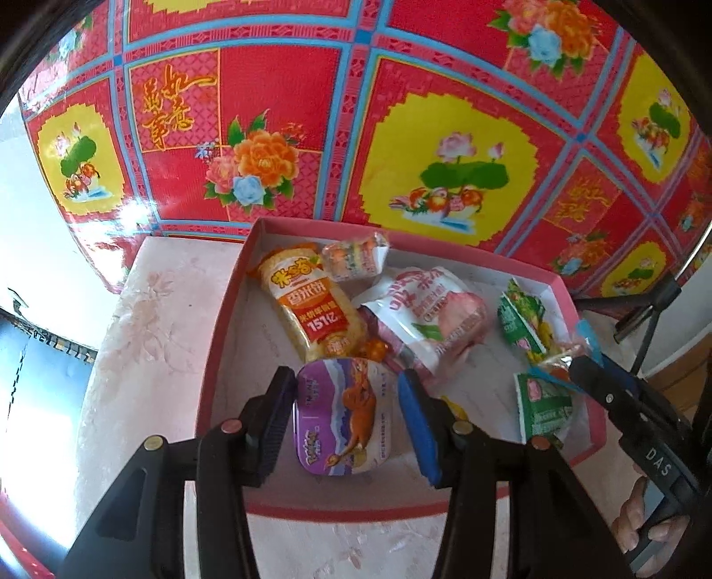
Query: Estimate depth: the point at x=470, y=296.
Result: Maybe 166 millimeters.
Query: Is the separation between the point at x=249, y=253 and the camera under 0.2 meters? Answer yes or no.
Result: Yes
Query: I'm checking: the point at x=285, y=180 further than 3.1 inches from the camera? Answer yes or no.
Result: Yes
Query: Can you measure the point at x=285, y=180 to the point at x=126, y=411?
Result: Roughly 175 millimeters in a straight line.
